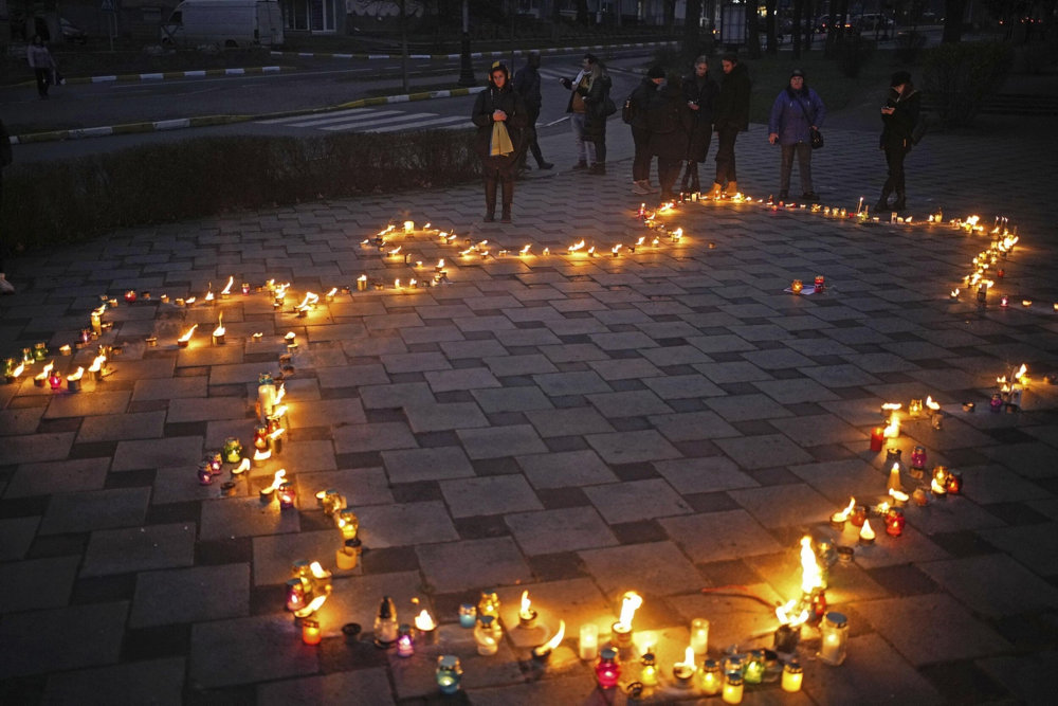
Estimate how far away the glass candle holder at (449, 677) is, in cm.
336.1
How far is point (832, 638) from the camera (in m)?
3.56
